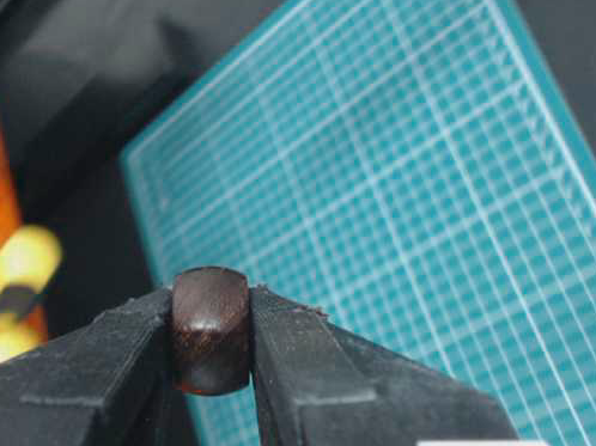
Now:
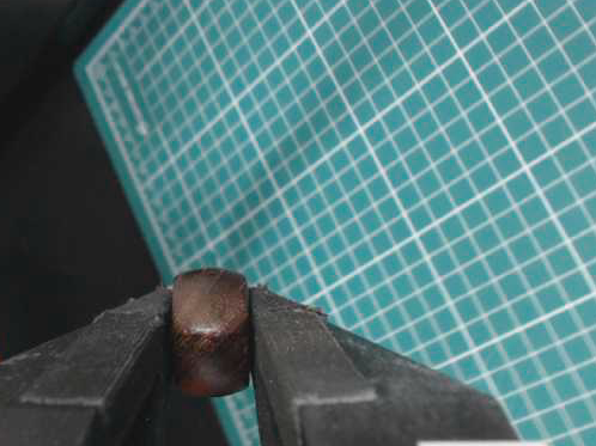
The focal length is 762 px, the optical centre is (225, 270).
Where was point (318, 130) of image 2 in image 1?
[283, 220]
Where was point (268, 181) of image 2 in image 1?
[246, 251]
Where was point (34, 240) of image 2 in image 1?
[70, 279]
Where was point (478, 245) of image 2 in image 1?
[375, 306]
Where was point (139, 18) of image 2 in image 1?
[169, 127]
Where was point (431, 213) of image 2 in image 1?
[349, 282]
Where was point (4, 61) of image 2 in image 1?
[67, 144]
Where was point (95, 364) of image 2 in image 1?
on the gripper
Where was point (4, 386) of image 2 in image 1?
on the gripper
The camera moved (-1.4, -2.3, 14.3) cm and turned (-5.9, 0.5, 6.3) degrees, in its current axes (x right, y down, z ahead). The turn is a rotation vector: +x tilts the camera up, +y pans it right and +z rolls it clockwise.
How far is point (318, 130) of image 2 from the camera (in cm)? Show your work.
Match in image 1: (283, 220)
Lens distortion: small
Corrected for the turn = (283, 220) rotated by (5.9, -0.5, -6.3) degrees = (267, 135)
Shift in x = 267 - 318 = -51 px
Pixels from centre = 267 - 225 = 42 px
Depth = (focal length × move right - pixels from centre × move ahead) / shift = (762 × (-1.4) - 42 × 14.3) / (-51) = (-1066.8 - 600.6) / (-51) = -1667.4 / (-51) = 32.7 cm
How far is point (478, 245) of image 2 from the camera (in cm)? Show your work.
Match in image 1: (375, 306)
Lens distortion: small
Corrected for the turn = (375, 306) rotated by (5.9, -0.5, -6.3) degrees = (367, 211)
Shift in x = 367 - 478 = -111 px
Pixels from centre = 367 - 225 = 142 px
Depth = (focal length × move right - pixels from centre × move ahead) / shift = (762 × (-1.4) - 142 × 14.3) / (-111) = (-1066.8 - 2030.6) / (-111) = -3097.4 / (-111) = 27.9 cm
